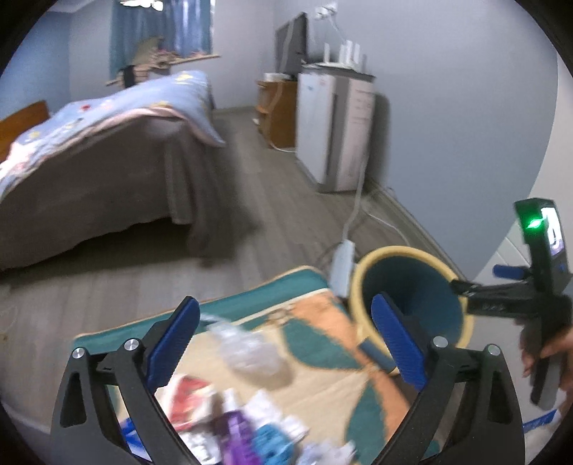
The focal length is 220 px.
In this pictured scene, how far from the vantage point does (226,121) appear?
222.5 cm

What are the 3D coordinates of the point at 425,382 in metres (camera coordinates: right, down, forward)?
(0.047, 0.050, 0.051)

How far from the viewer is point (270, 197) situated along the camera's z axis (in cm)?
100.9

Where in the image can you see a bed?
(100,150)

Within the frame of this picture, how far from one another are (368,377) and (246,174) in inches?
44.97

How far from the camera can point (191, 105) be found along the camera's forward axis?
22.36 inches

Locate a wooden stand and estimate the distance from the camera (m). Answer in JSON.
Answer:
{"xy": [276, 107], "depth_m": 1.290}

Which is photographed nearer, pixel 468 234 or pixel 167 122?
pixel 167 122

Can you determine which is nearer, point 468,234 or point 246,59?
point 468,234

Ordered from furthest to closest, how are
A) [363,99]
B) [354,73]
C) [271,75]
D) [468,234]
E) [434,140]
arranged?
1. [271,75]
2. [363,99]
3. [354,73]
4. [434,140]
5. [468,234]

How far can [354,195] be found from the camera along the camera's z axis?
1.059 m

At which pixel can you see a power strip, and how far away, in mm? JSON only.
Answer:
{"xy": [342, 265], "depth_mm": 646}

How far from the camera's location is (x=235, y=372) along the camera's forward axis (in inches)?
10.39

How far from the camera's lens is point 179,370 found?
25.4 centimetres

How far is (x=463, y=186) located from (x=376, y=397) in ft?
2.213

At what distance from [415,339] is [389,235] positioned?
33.72 inches

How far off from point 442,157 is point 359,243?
1.507 ft

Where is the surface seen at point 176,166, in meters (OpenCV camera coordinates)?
(-0.311, -0.195, 0.545)

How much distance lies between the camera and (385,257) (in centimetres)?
40.4

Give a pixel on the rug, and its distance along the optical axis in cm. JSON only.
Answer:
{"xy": [322, 343], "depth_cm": 29.6}

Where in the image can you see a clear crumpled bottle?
[247, 351]

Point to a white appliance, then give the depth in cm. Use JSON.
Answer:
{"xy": [333, 125], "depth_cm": 83.3}

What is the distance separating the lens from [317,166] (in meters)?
1.020
